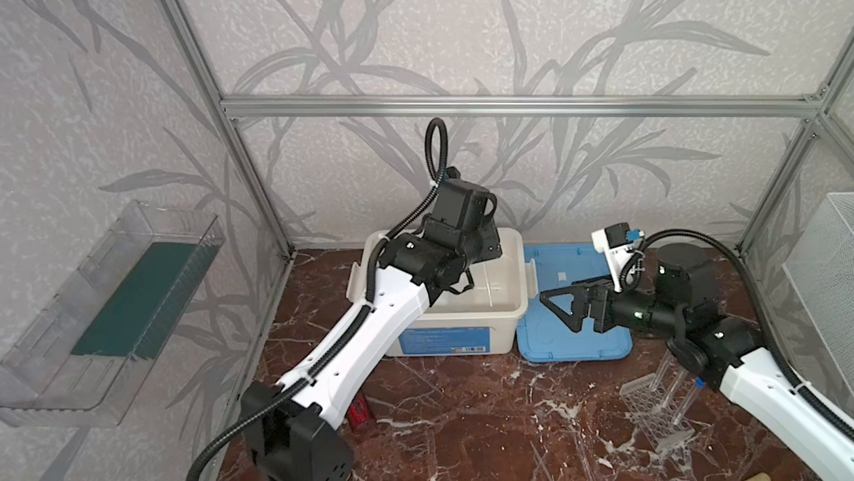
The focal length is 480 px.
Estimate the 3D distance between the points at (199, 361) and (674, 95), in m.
1.083
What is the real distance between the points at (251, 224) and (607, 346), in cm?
86.3
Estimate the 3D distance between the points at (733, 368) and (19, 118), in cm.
88.5
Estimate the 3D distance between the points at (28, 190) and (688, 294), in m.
0.808
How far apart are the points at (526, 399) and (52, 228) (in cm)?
78.4
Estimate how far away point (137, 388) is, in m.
0.613
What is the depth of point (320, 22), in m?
0.863
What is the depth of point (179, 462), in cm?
87.1
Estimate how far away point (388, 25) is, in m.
0.868
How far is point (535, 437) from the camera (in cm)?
92.0
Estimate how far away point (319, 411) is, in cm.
45.8
